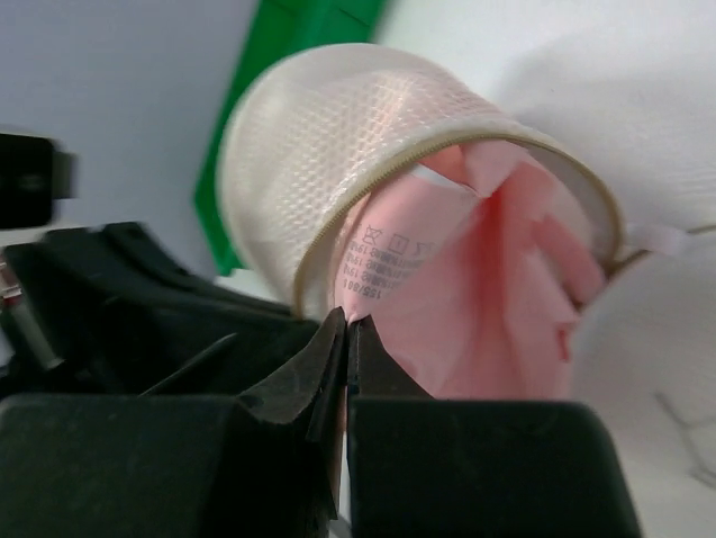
| the spot at (47, 226) to the spot at (383, 389) depth separation (cm) | 12.8 |
| the spot at (383, 389)–the spot at (577, 148) distance (cm) | 22.0 |
| range to the spot at (525, 62) (cm) | 28.5 |
| distance camera to the spot at (699, 347) (cm) | 18.1 |
| range offset the spot at (577, 148) behind the spot at (284, 146) (cm) | 7.9 |
| dist the spot at (699, 347) to the spot at (284, 146) (cm) | 18.8 |
| the spot at (525, 62) / the spot at (47, 226) distance (cm) | 29.1 |
| the spot at (633, 109) depth from viewpoint (cm) | 22.3 |
